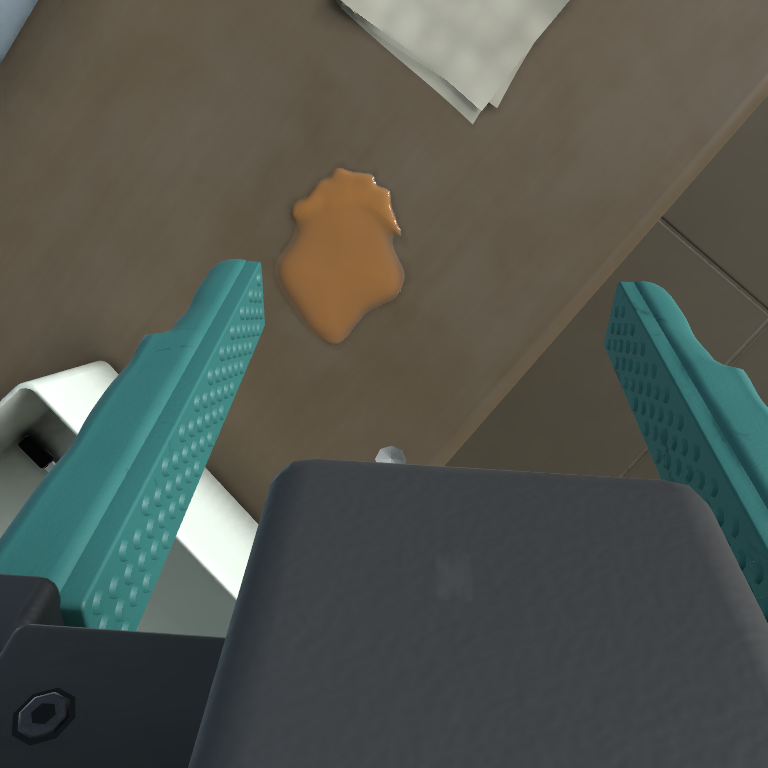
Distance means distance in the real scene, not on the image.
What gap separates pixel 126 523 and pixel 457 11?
0.42 meters

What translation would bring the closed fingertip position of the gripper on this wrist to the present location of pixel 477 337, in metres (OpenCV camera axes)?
(0.050, -0.012, 0.304)

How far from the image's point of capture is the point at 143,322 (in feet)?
1.57

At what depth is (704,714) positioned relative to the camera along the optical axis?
35mm

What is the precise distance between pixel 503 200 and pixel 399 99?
0.293 ft

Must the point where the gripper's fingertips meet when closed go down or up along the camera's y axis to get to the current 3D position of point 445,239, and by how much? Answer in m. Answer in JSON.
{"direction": "up", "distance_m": 0.074}

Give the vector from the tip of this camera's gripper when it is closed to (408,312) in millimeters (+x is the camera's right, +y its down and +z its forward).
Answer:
(4, -28, 302)

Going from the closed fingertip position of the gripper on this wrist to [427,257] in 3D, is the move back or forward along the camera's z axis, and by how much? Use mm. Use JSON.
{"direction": "forward", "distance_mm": 293}

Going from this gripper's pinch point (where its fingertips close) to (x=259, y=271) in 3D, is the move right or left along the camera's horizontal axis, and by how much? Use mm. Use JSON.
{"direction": "left", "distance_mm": 41}

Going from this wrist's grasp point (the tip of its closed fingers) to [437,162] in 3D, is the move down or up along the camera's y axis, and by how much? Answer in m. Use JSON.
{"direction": "up", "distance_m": 0.120}

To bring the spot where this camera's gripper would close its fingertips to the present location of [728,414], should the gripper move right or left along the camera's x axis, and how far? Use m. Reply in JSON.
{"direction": "right", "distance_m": 0.043}

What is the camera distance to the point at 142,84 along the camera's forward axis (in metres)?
0.44

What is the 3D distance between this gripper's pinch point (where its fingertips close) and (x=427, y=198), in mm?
301

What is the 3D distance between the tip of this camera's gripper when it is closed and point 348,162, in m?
0.31

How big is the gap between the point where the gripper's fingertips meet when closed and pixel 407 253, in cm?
30.0

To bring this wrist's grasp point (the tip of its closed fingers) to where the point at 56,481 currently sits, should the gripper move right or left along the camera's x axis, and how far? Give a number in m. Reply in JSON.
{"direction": "left", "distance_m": 0.056}

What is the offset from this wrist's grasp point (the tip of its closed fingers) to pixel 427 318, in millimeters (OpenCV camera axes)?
(17, -24, 302)

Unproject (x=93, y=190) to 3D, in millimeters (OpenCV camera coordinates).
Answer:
(-187, -124, 458)

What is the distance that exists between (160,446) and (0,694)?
0.159ft

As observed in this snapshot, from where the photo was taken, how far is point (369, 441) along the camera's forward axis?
1.612 feet
